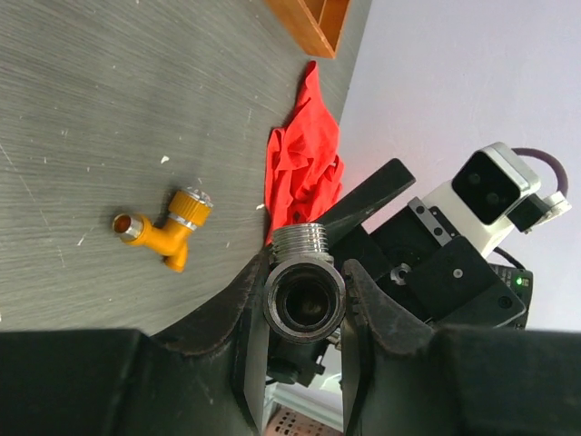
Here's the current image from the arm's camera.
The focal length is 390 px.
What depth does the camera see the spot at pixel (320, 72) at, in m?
0.662 meters.
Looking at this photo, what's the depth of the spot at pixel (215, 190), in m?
0.467 meters.
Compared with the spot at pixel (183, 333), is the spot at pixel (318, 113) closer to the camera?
No.
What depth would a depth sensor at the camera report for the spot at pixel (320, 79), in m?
0.671 meters.
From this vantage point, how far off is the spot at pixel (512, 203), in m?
0.237 meters.
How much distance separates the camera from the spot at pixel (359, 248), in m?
0.272 meters.
